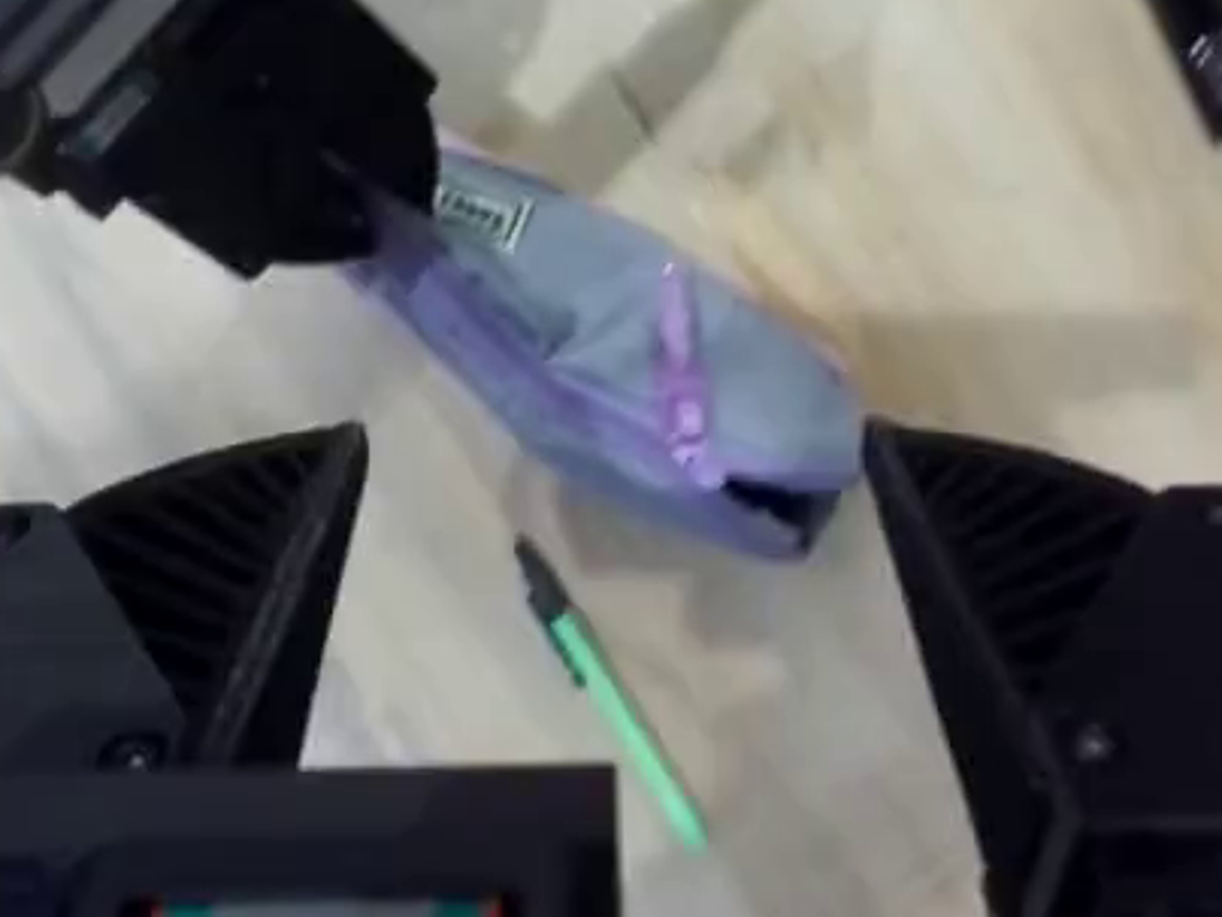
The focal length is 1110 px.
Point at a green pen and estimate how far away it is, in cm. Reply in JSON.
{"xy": [558, 612], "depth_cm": 44.7}
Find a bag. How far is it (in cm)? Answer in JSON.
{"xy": [642, 376], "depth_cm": 37.6}
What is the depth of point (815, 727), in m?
0.447
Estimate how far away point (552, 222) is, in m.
0.398
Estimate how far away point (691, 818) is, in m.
0.450
